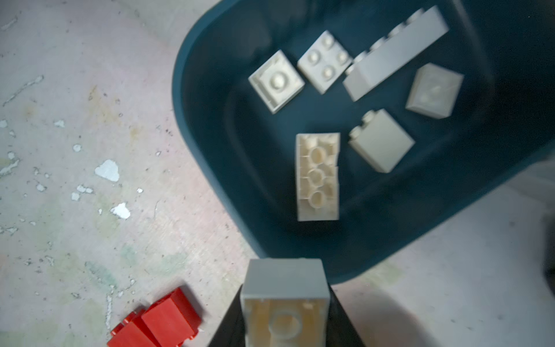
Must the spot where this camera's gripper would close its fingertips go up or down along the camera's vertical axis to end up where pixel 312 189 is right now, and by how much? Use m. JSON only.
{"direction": "up", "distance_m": 0.044}

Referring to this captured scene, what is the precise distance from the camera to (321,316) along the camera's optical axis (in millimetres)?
69

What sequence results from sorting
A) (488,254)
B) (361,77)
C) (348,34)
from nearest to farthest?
(361,77), (348,34), (488,254)

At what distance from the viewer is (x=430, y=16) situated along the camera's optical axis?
0.446 feet

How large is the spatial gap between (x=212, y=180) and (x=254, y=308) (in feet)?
0.22

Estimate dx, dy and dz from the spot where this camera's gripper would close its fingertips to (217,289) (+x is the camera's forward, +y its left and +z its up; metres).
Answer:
(0.090, 0.060, -0.045)

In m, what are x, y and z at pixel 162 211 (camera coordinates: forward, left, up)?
(0.177, 0.108, -0.026)

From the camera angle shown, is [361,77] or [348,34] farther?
[348,34]

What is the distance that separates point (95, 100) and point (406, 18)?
0.27m

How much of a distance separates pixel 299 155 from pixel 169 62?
0.441ft

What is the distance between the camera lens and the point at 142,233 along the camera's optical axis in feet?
0.58

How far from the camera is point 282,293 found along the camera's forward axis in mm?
69

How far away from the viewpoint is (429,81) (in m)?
0.16

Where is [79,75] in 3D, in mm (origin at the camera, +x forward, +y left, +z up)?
(165, 171, 84)

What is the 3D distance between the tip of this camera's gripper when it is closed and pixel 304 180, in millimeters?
82

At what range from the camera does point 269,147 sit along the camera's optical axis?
17.1cm

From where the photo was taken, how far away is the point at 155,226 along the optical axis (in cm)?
17.8

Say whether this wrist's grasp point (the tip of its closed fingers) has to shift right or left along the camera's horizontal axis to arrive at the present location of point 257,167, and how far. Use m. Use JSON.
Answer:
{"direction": "left", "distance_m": 0.021}

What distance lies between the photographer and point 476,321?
0.20 metres

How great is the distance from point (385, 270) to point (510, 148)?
129mm

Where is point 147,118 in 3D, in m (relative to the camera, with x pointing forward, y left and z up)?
(0.170, 0.118, 0.051)

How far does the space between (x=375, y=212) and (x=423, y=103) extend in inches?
3.67

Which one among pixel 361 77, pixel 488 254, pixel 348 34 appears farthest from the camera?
pixel 488 254

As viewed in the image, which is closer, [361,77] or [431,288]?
[361,77]

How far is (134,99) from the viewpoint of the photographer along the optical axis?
0.17 meters

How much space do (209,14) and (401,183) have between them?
179mm
